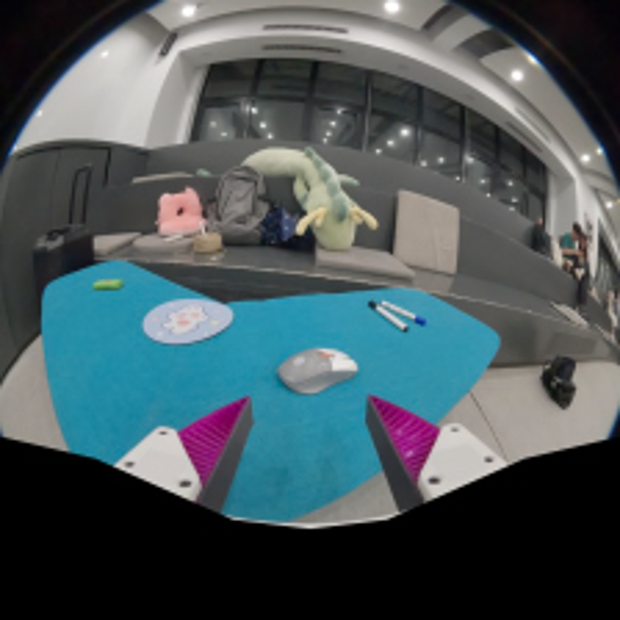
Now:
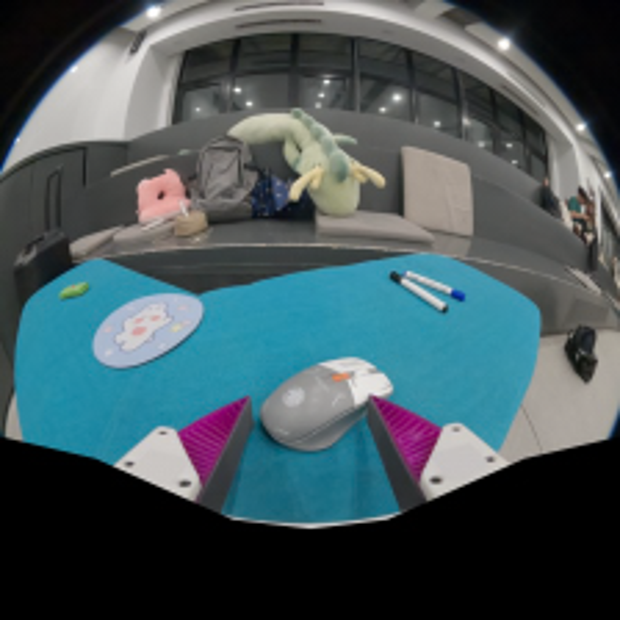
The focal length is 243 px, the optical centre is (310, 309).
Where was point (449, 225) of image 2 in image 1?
[434, 264]
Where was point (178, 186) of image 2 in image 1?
[196, 206]
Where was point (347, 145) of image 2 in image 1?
[349, 186]
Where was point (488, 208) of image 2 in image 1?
[473, 249]
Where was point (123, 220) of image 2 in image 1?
[141, 227]
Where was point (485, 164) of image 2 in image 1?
[477, 206]
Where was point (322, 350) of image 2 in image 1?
[314, 345]
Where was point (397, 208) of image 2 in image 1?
[387, 246]
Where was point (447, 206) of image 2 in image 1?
[433, 246]
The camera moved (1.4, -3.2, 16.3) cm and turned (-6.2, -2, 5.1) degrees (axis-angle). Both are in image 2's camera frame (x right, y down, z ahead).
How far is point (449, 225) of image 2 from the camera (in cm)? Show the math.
In image 1: (434, 264)
Lens distortion: too large to triangulate
Depth by eye ≈ 112.3 cm
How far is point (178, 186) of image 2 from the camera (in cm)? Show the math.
In image 1: (196, 206)
Lens distortion: too large to triangulate
Depth by eye ≈ 104.1 cm
